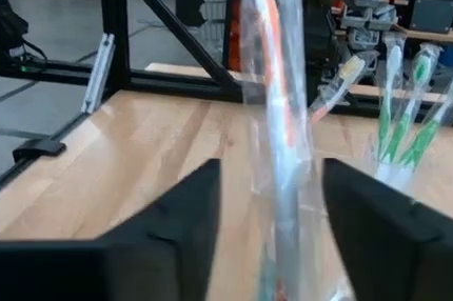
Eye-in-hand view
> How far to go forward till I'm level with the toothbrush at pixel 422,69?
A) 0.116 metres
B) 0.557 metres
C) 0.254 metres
C
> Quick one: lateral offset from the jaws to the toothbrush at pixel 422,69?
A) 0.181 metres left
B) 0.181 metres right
B
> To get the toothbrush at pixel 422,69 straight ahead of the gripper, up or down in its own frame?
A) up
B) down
B
